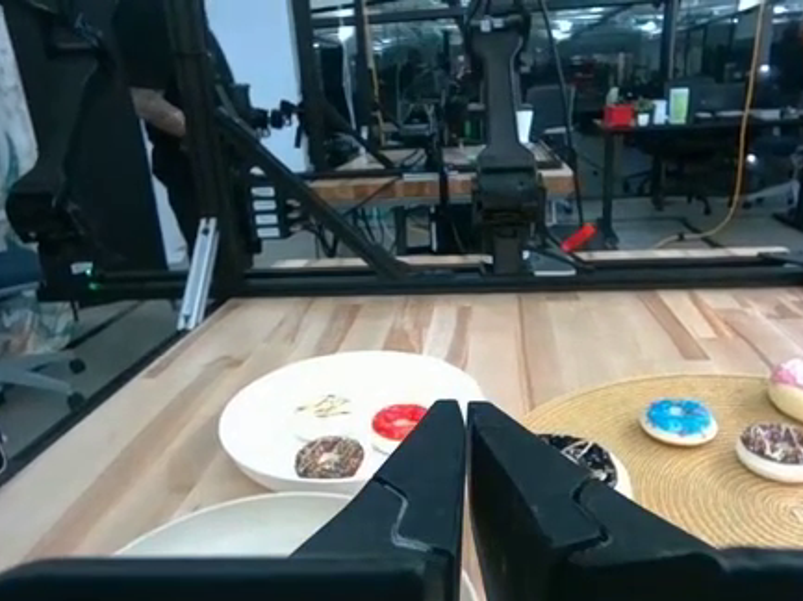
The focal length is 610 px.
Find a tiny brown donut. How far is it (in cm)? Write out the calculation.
Location: (331, 457)
Endpoints: (297, 457), (362, 457)
Size in pixels = 362 - 297 = 65 px
Actual size ~ 4.3 cm
Depth = focal length * actual size / size in pixels = 610 * 4.3 / 65 = 40.4 cm
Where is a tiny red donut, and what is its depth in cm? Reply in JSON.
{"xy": [392, 414], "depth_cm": 44.0}
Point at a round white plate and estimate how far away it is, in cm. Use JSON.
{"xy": [379, 379], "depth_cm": 50.7}
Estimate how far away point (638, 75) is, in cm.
398.7
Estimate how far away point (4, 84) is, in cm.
271.2
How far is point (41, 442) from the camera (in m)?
0.466
